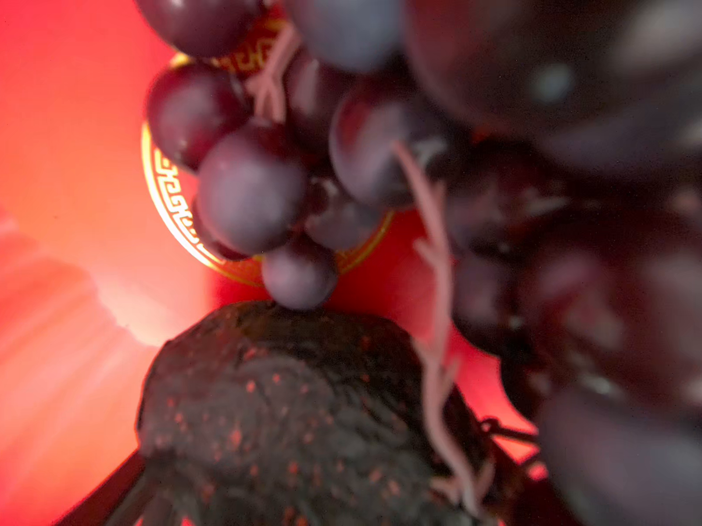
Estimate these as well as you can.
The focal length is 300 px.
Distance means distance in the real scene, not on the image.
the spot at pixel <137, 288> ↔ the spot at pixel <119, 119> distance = 4.4 centimeters
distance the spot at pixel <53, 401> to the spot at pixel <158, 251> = 5.6 centimeters
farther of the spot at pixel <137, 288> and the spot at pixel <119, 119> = The spot at pixel <137, 288>
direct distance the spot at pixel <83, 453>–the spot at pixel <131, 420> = 1.4 centimeters
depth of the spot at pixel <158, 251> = 7.5 centimeters
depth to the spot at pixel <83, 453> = 8.6 centimeters
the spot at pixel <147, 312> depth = 8.6 centimeters
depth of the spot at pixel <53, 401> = 8.0 centimeters
